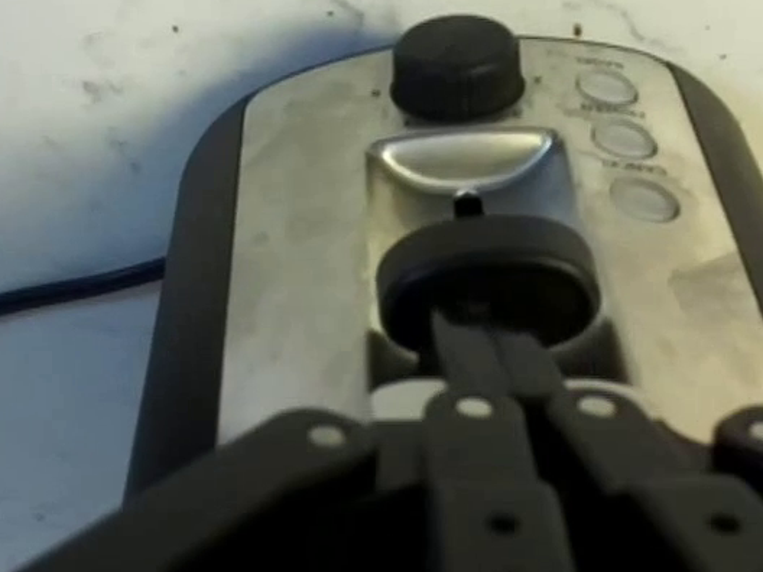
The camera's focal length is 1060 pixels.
Measured from the camera, the dial at (x=457, y=68) is 0.214m away.
In reality, the dial at (x=457, y=68) is 0.026m wide.
